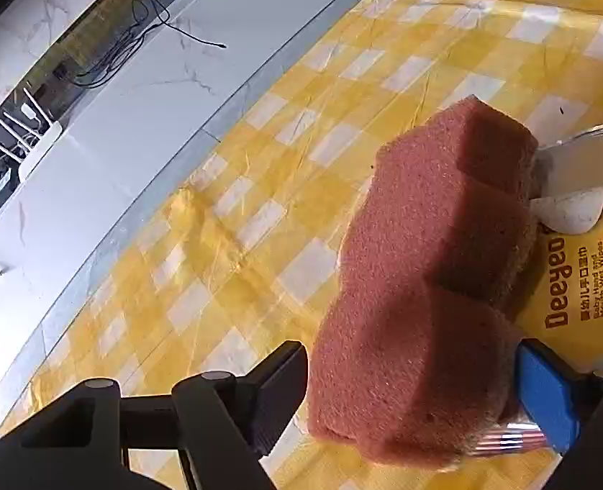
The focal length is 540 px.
* **camera depth of the spot at pixel x=29, y=255 (cm):** 147
* **distance camera to the spot at pixel x=355, y=435 (cm):** 15
* **line length the spot at pixel x=29, y=255 to the spot at pixel x=11, y=340 (cm):** 29
* **direct distance the spot at pixel x=2, y=288–the spot at pixel x=138, y=177 (cm):** 55
* **the spot at pixel x=11, y=340 depth estimate (cm):** 151
* **the spot at pixel x=103, y=150 camera distance (cm):** 147
* **sensor-to-spot at pixel x=2, y=288 distance (cm):** 146
